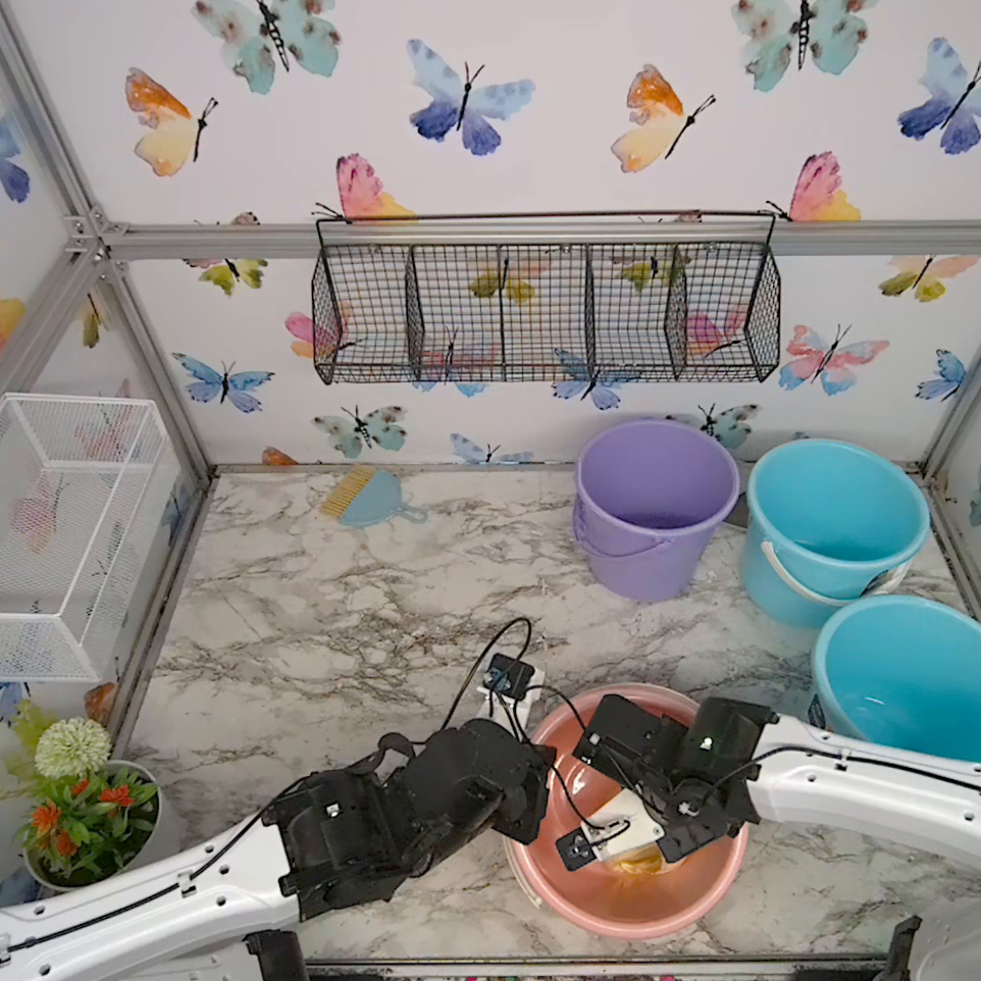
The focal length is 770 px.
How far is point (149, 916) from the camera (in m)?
0.453
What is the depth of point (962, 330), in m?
1.067
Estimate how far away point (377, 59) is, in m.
0.825
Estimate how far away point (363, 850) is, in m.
0.504
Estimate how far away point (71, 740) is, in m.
0.763
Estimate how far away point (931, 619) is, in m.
0.841
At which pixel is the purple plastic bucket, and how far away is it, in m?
(647, 525), 0.928 m
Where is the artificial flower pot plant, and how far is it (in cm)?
(89, 806), 71.8 cm
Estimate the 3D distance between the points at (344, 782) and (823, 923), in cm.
57.3
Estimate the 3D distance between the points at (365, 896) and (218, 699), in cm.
54.7
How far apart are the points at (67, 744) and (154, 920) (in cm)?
38.5
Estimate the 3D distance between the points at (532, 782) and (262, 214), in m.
0.766
